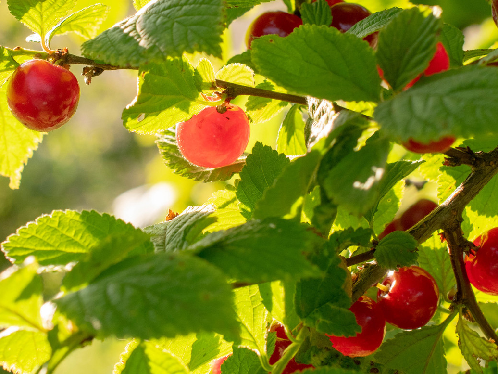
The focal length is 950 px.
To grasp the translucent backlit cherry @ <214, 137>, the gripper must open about 0.5 inches.
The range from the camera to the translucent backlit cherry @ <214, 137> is 7.1 inches.
